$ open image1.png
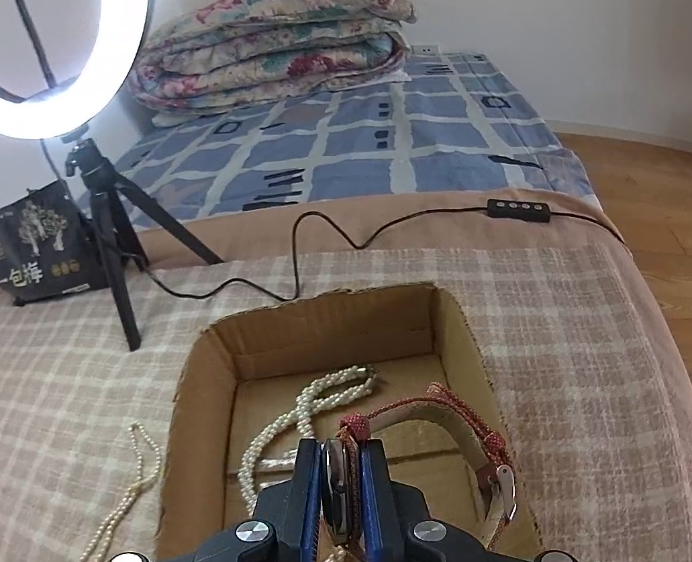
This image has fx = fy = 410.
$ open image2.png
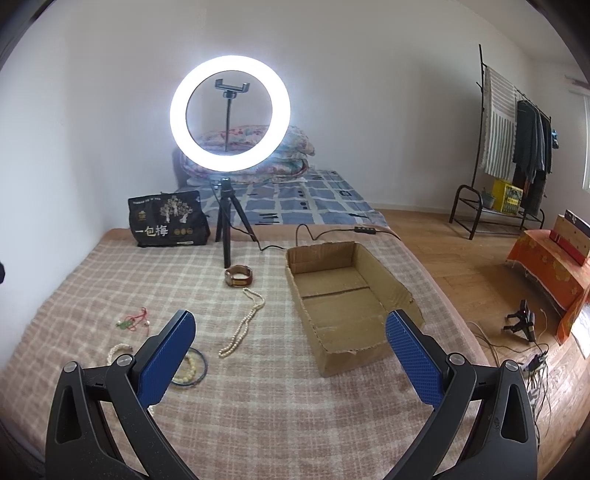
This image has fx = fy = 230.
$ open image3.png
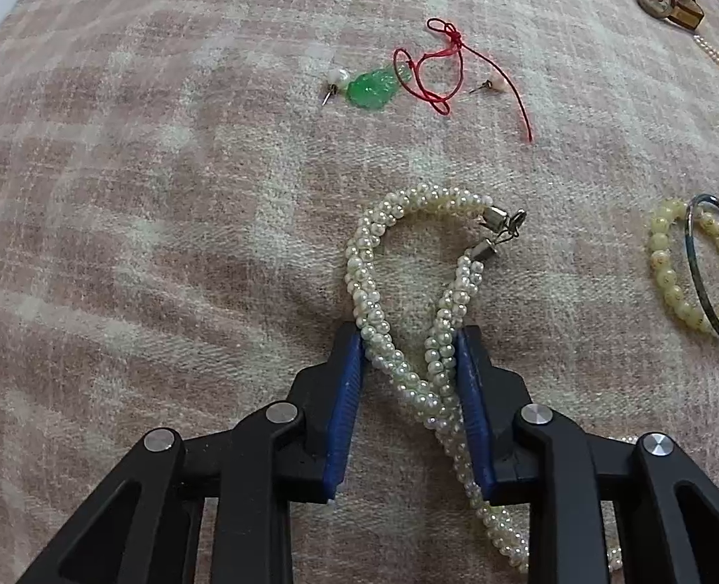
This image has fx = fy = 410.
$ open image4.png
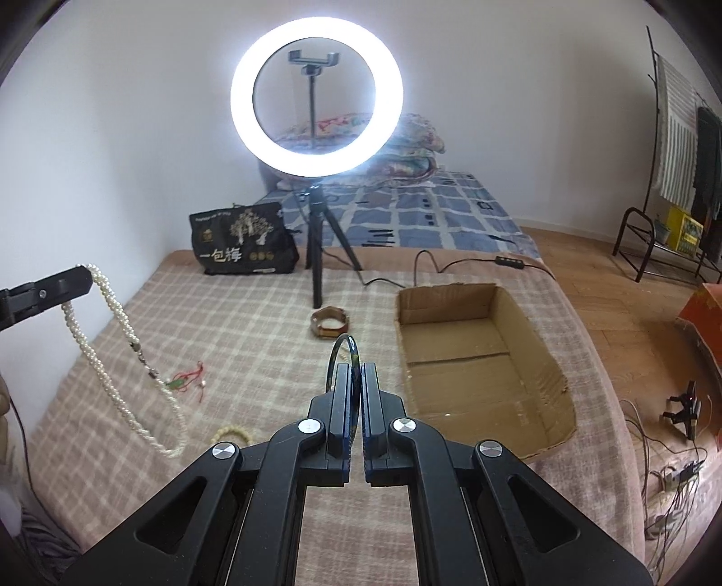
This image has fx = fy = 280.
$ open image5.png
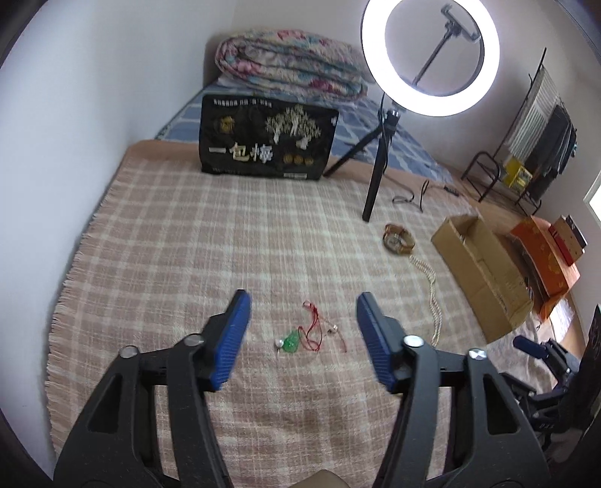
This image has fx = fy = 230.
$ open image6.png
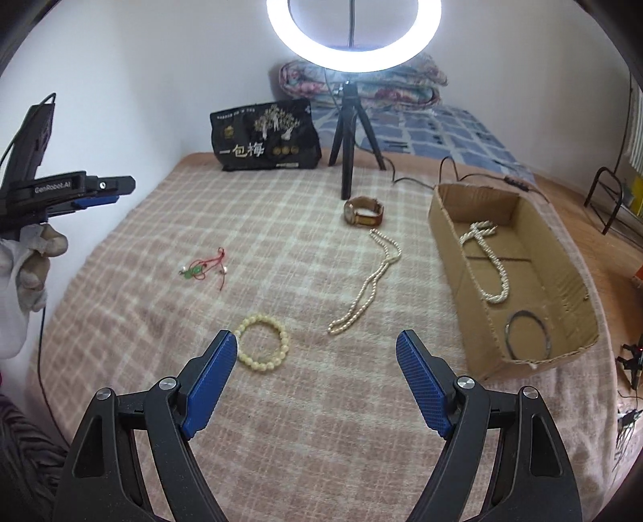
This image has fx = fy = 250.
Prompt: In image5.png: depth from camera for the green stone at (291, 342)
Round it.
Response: About 24 cm

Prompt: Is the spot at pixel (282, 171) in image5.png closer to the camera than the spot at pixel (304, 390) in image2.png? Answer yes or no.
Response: No

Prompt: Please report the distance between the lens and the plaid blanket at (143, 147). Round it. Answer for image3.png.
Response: About 14 cm

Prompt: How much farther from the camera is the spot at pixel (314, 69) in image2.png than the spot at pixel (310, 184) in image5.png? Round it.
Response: 86 cm

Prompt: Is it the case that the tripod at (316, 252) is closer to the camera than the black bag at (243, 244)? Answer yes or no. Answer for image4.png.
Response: Yes

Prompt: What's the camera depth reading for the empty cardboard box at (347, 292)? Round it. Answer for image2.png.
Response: About 43 cm

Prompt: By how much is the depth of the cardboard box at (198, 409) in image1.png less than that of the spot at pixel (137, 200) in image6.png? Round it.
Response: 25 cm

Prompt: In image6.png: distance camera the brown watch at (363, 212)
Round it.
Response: About 37 cm

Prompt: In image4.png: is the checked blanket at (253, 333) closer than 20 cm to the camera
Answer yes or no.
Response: No

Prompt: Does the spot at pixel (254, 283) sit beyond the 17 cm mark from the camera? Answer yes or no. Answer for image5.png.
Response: Yes

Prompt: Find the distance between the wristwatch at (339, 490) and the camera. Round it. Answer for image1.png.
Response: About 10 cm

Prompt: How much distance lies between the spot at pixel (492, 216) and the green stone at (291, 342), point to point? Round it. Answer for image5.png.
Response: About 205 cm

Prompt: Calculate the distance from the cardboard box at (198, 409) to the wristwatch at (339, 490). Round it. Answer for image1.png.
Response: About 17 cm

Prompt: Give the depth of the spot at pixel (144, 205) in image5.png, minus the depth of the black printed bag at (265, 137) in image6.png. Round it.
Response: -15 cm

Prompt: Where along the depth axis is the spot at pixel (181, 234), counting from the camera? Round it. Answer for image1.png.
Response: About 41 cm

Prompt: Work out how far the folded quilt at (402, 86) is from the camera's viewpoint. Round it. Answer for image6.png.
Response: About 82 cm

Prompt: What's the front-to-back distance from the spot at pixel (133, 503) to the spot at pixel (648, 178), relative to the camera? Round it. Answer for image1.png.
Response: About 85 cm

